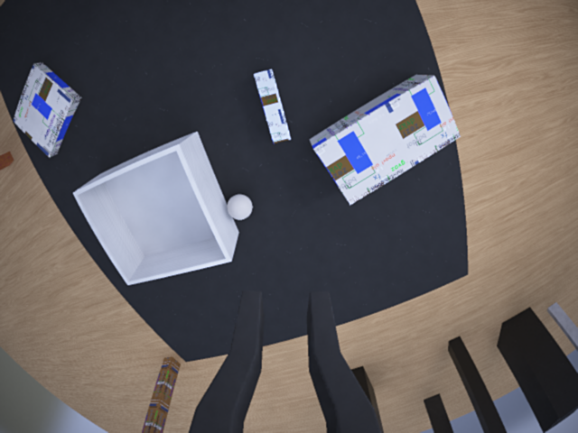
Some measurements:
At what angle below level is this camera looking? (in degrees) 63
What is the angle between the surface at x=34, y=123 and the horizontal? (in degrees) 0
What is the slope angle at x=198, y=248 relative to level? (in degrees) 90
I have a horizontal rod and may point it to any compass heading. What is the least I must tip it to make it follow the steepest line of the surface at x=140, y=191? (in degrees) 0
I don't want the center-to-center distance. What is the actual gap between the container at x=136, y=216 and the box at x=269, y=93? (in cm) 11
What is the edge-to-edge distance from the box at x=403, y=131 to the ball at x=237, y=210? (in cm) 13
